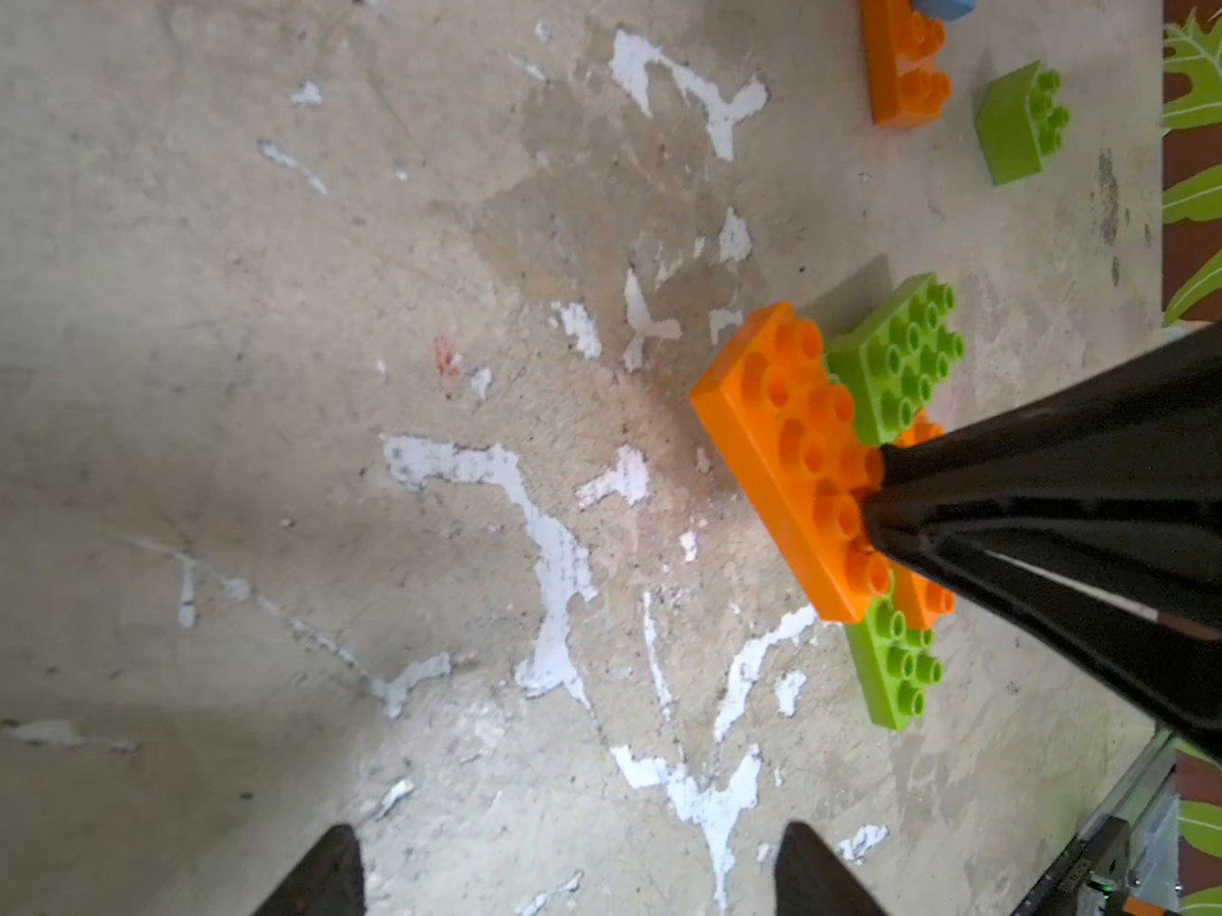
Operator: If the lens is focused on the small orange studded brick located at (x=775, y=415), should I tell the photographer to turn the focus nearer or farther to sharpen the top orange brick located at (x=901, y=33)?
Robot: farther
Operator: Pulled directly away from the camera, would the small orange studded brick located at (x=775, y=415) lead the way ahead of the top orange brick located at (x=901, y=33)?
Robot: no
